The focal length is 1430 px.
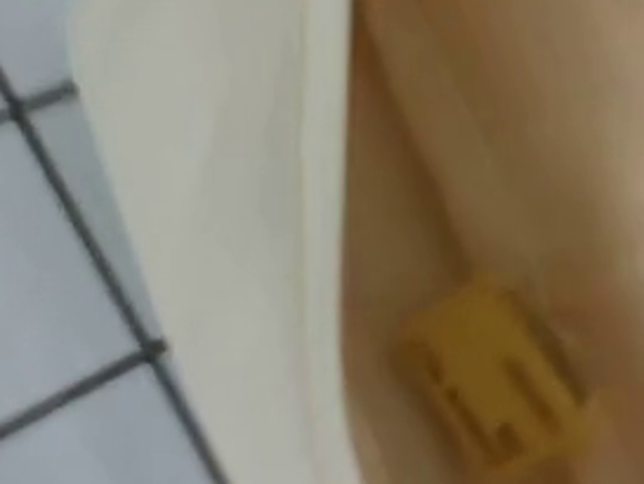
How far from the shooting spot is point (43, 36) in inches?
11.04

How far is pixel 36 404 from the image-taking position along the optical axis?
26.6 centimetres

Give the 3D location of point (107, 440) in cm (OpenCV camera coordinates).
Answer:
(-3.9, 3.6, 26.4)

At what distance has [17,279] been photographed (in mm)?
263

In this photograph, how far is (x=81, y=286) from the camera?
0.892 ft

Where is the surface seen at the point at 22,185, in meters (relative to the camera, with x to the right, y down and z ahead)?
(-0.057, -0.011, 0.273)

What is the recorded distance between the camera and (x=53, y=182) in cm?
27.8

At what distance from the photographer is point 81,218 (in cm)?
27.7

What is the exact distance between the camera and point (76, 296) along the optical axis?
27.1 centimetres

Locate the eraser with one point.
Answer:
(496, 376)

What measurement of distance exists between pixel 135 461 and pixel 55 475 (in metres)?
0.015

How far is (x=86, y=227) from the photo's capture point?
0.277 m
